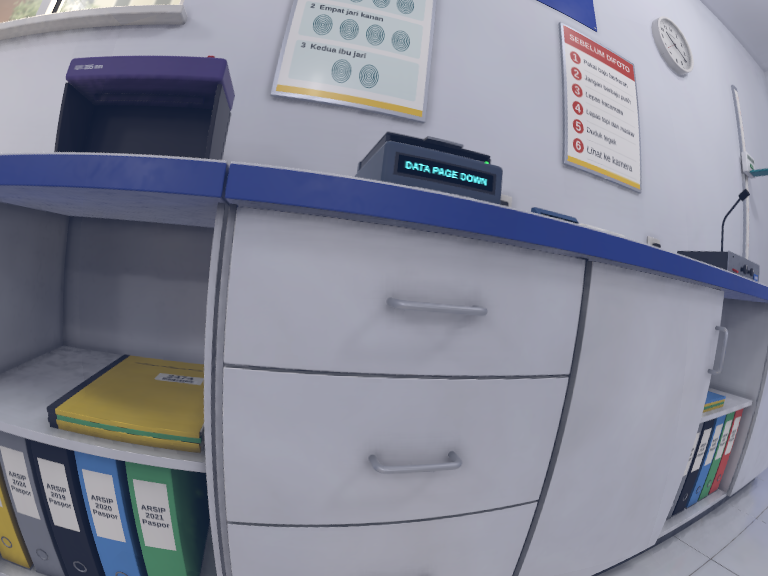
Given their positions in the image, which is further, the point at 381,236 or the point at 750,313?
the point at 750,313

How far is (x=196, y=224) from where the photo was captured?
0.768 metres

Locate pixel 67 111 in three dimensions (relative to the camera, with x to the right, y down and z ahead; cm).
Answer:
(-54.5, -30.4, 46.3)

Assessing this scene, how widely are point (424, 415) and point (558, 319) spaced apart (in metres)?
0.233

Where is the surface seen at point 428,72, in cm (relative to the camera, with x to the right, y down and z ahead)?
(12.0, -58.2, 93.5)

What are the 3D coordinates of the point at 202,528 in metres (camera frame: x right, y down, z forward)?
(-0.365, 0.484, 0.618)

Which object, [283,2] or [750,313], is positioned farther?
[750,313]

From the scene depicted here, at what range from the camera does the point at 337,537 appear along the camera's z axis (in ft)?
1.484

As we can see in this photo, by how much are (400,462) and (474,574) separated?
0.977 feet

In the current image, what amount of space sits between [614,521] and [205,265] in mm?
1066

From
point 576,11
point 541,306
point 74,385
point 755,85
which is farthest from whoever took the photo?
point 755,85

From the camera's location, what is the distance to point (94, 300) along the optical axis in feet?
2.484

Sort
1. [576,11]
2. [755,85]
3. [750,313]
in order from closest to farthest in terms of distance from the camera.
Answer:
[750,313] → [576,11] → [755,85]

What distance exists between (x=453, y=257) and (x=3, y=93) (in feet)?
4.248

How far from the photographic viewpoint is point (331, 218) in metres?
0.422

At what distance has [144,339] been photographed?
799 millimetres

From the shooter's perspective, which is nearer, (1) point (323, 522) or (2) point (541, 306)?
(1) point (323, 522)

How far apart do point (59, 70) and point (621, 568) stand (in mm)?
2029

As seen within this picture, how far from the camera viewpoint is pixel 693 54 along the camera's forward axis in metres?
1.307

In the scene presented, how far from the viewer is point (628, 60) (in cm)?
115.9

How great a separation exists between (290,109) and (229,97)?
0.959 ft

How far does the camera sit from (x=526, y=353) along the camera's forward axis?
50.3 centimetres

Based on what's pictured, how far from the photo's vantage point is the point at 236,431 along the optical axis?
16.13 inches
